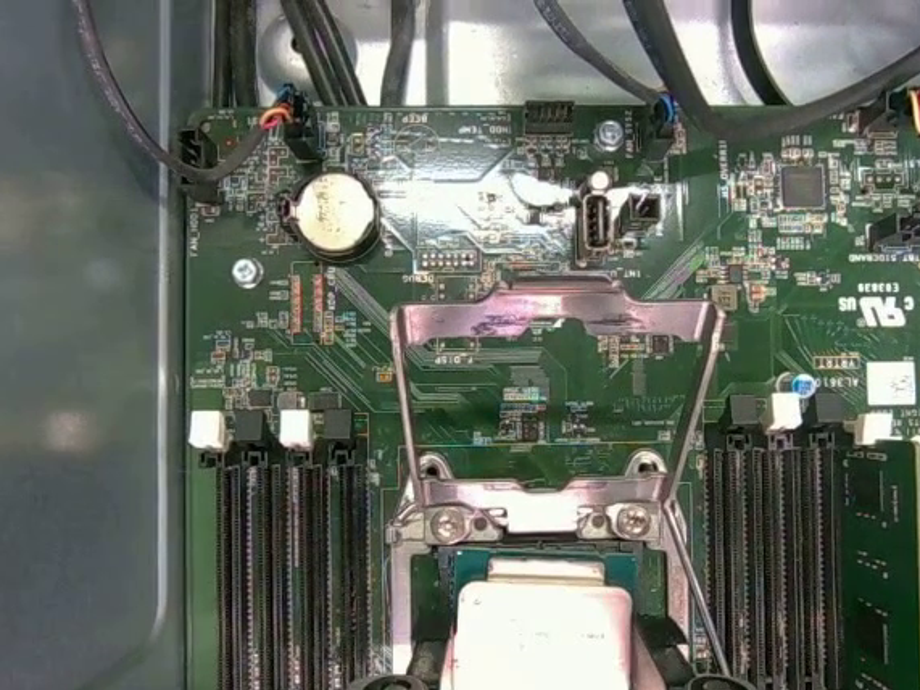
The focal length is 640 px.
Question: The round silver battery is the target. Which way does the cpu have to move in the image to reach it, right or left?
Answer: left

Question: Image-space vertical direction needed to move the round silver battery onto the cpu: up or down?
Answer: down

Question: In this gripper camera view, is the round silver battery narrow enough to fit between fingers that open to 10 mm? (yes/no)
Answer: no

